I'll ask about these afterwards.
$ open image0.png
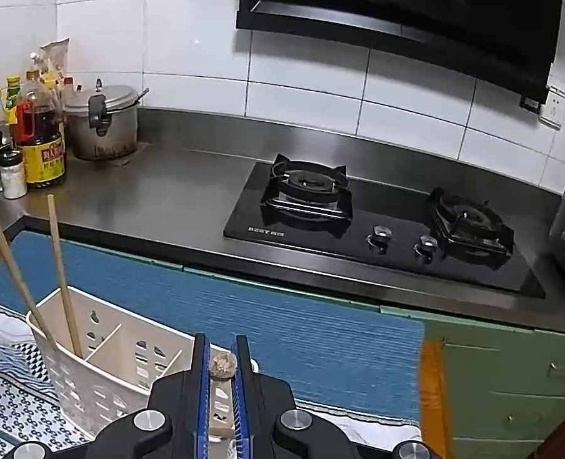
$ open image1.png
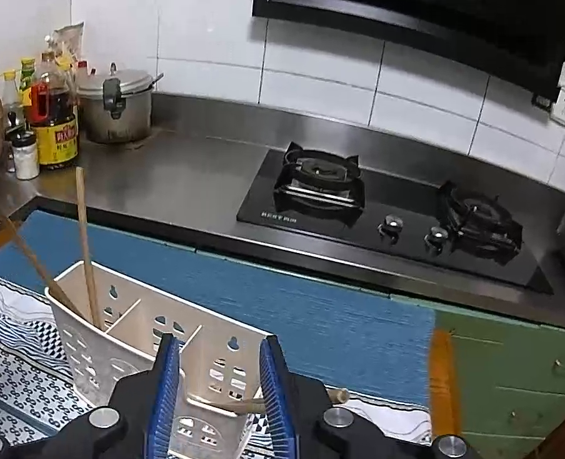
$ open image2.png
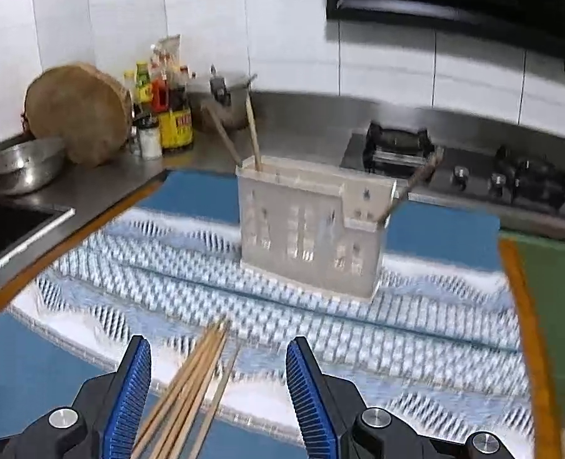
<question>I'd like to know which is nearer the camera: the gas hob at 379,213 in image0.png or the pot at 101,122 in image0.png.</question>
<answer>The pot</answer>
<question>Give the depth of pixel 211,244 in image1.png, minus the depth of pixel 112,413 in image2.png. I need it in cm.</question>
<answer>63.2 centimeters</answer>
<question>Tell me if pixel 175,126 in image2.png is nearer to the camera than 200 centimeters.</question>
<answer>Yep</answer>
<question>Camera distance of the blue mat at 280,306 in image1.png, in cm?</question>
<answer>51.0 centimeters</answer>
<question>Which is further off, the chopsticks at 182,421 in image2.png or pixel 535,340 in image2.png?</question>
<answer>Pixel 535,340 in image2.png</answer>
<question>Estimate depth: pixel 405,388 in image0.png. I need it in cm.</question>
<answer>44.2 centimeters</answer>
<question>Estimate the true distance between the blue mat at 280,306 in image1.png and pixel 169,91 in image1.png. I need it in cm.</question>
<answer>87.3 centimeters</answer>
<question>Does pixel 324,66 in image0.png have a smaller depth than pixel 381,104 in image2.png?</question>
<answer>Yep</answer>
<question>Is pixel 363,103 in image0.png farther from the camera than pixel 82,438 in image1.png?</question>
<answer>Yep</answer>
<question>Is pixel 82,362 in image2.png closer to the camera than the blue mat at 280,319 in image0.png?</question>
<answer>Yep</answer>
